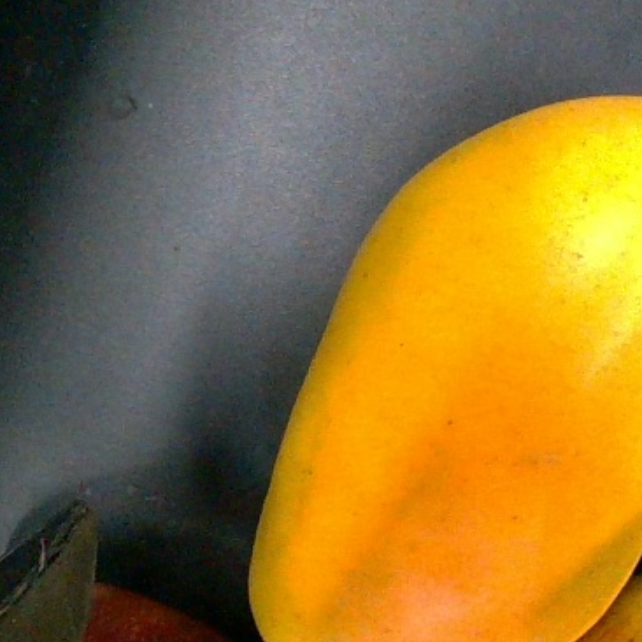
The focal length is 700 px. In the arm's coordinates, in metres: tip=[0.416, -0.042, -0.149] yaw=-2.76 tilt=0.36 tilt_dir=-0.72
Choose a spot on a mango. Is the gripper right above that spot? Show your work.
Mango: at (516, 402)
Spot straight below the gripper: (379, 530)
Gap right in the picture ≈ 0.018 m
Gap up in the picture ≈ 0.020 m
Picture right, in the arm's axes = (cos(yaw), sin(yaw)) = (cos(-2.76), sin(-2.76)) = (-0.928, -0.372)
Picture up, in the arm's axes = (-sin(yaw), cos(yaw)) = (0.372, -0.928)
Move = gap right × picture right + gap up × picture up = 0.018 × (-0.928, -0.372) + 0.020 × (0.372, -0.928) = (-0.009, -0.025) m
Target = tip + move = (0.416, -0.042) + (-0.009, -0.025) = (0.407, -0.067) m
Length of the move = √((-0.009)² + (-0.025)²) = 0.027 m
Lined up (within 0.02 m)? 0.027 ≥ 0.02, so no
